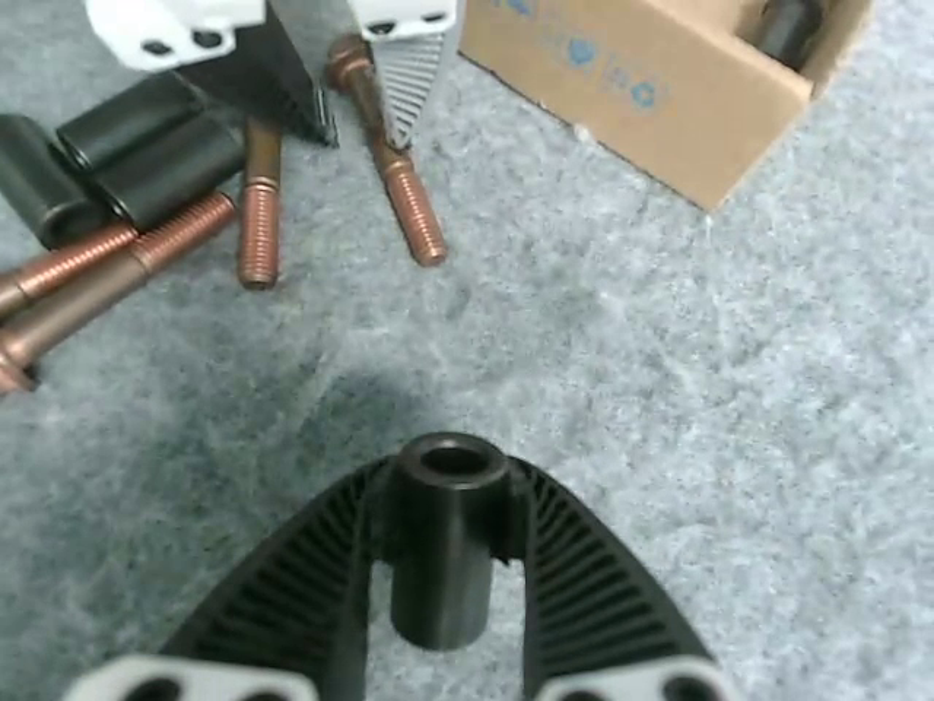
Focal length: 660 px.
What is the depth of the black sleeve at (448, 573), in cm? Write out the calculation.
Real span ≈ 3.8 cm
Edge pixels: (441, 651), (461, 434)
Apparent span = √((461 − 441)² + (651 − 434)²) = 218 px
Distance from the camera = focal length × real span / apparent span = 660 × 3.8 / 218 = 11.5 cm
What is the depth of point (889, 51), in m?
0.26
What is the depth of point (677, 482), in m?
0.17
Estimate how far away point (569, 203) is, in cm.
20.3
